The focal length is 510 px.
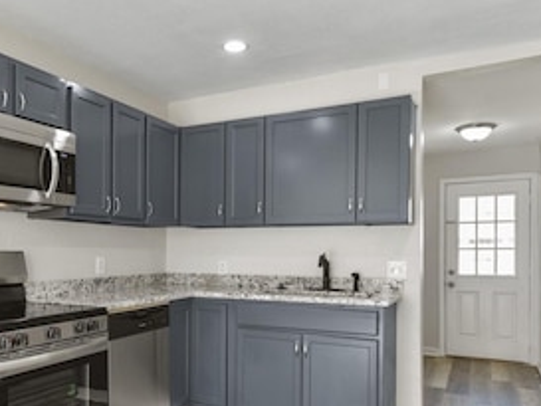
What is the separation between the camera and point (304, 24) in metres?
3.18

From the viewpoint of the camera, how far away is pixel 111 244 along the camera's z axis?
3.77 meters

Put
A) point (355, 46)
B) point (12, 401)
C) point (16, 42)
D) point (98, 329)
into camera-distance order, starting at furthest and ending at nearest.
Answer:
point (355, 46) > point (16, 42) > point (98, 329) > point (12, 401)

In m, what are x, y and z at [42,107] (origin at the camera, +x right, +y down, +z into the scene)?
(-1.30, -0.53, 2.80)

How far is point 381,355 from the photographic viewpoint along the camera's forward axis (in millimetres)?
3160

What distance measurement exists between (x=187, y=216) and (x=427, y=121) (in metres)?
2.63

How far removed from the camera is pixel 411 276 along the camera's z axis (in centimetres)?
377

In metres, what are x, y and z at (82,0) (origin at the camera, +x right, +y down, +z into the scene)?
(-1.01, -1.05, 2.71)

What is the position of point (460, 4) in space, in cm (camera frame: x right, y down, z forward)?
(96, -103, 306)

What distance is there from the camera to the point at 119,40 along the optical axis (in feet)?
10.6

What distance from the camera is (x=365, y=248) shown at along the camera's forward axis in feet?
12.8

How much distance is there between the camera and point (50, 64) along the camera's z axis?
3.27 metres

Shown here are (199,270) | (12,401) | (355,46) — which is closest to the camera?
(12,401)

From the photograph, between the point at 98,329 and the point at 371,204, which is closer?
the point at 98,329

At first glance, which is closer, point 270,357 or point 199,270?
point 270,357

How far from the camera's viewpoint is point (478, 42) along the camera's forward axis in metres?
3.61

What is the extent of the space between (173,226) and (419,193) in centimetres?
197

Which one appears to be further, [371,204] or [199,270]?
[199,270]

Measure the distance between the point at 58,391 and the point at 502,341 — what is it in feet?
18.2

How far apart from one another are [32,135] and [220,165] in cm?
168

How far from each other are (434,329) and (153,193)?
14.6ft

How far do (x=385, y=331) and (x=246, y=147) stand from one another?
1686 mm

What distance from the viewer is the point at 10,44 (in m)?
2.96
